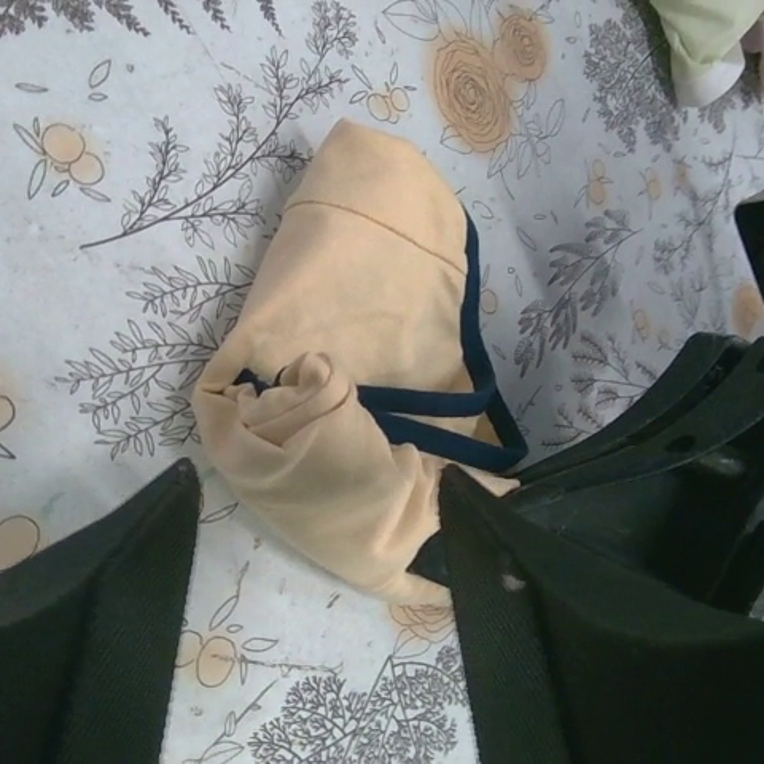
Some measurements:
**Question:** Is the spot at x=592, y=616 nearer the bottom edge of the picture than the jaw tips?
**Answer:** Yes

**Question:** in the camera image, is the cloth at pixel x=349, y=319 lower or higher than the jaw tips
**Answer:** Higher

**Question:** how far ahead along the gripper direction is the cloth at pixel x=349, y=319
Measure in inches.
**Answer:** Approx. 2.2 inches

